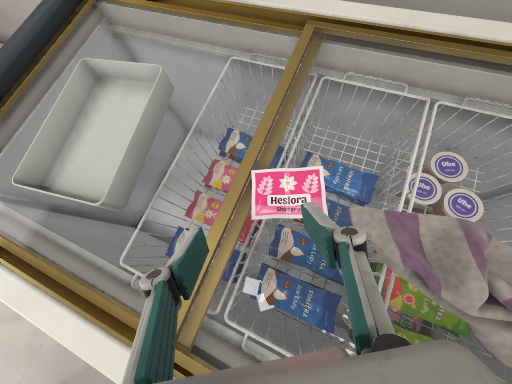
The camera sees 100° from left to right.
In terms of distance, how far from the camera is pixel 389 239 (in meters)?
0.255

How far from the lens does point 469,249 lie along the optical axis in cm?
23.0

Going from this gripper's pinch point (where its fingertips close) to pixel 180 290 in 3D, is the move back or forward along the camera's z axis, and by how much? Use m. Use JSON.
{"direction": "back", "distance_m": 0.038}

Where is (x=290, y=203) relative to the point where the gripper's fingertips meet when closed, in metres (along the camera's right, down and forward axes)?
(0.051, -0.019, 0.137)

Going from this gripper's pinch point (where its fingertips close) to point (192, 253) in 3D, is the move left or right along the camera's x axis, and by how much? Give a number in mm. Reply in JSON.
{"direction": "left", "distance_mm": 44}

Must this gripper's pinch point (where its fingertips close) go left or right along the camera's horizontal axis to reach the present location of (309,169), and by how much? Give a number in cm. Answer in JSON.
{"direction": "right", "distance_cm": 8.1}

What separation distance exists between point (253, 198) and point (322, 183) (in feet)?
0.336

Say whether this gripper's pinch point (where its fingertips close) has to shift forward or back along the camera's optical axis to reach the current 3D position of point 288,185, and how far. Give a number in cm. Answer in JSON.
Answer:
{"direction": "forward", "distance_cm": 14.4}

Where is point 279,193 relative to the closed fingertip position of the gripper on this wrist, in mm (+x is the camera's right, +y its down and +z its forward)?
(36, -33, 141)

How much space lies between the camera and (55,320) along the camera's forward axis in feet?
0.952

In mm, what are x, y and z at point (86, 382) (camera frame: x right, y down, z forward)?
(-824, 927, 1035)

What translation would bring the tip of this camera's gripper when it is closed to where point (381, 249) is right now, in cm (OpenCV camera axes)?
(15.1, 3.3, 8.5)

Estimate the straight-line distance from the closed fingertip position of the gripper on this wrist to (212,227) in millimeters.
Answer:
155

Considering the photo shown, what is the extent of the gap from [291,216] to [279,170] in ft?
0.236

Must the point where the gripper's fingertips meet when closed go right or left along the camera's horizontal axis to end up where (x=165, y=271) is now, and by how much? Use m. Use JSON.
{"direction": "left", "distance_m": 0.051}

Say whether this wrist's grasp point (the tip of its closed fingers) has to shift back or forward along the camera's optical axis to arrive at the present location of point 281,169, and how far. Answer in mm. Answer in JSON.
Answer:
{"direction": "forward", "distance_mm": 153}

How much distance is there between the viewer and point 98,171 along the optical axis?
38.0cm

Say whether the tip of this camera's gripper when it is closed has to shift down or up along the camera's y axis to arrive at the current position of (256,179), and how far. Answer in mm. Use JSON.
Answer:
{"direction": "up", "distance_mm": 54}

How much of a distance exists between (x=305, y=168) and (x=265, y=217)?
0.310 ft

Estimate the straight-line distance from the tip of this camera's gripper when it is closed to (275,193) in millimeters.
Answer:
149
